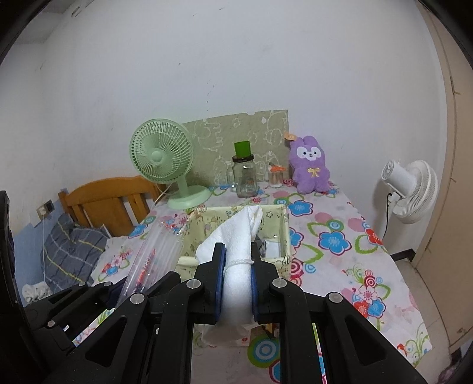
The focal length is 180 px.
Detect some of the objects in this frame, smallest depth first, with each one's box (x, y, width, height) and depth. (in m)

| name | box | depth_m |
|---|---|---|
| green fan | [129, 119, 82, 91] | 0.484 |
| purple plush toy | [289, 136, 42, 58] | 0.576 |
| glass jar | [232, 154, 26, 44] | 0.585 |
| wooden headboard | [58, 176, 103, 60] | 0.841 |

